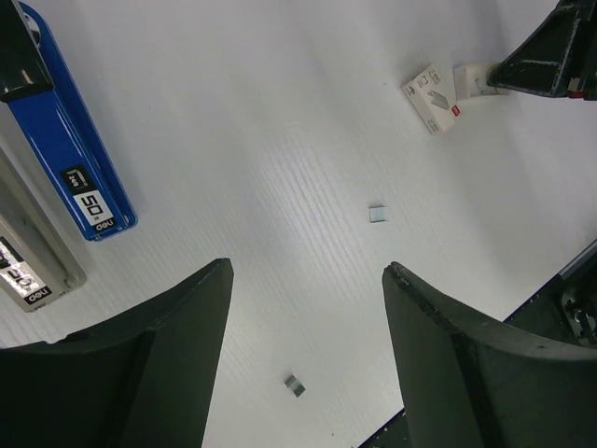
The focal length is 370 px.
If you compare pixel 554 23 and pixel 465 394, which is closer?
pixel 465 394

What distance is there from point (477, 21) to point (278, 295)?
31.5cm

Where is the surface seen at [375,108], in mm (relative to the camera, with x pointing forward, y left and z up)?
(309, -61, 98)

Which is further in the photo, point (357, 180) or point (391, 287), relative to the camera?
point (357, 180)

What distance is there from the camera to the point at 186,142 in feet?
0.85

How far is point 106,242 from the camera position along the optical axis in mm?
243

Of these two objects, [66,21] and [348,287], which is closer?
[66,21]

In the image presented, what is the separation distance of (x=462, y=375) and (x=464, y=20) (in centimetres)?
36.5

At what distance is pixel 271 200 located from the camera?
0.28 metres

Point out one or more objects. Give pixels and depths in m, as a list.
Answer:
- stapler (66,150): 0.196 m
- ribbed white worktop (280,112): 0.280 m
- grey metal rail (28,261): 0.196 m

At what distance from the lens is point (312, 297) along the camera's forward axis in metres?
0.29

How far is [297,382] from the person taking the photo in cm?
29.1

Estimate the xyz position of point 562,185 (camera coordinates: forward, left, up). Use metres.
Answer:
(0.390, -0.280, 0.042)

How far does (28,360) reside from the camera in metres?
0.04

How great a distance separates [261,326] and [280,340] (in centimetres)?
2.0

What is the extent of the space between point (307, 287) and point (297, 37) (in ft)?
0.65

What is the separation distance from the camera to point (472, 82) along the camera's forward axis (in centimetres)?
33.9

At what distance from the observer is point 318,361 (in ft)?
0.98
